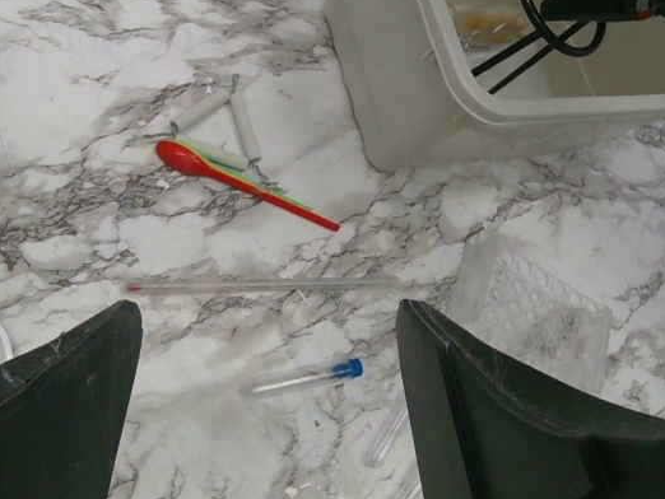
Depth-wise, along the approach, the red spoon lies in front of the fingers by 21.1 cm.
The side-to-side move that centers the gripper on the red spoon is 7.3 cm left.
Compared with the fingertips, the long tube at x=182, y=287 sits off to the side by 6.7 cm left.
